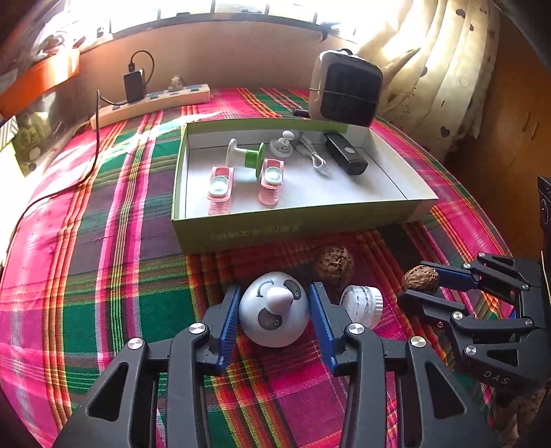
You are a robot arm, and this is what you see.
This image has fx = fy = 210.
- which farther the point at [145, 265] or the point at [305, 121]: point at [305, 121]
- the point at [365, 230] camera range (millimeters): 174
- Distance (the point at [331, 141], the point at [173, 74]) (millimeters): 465
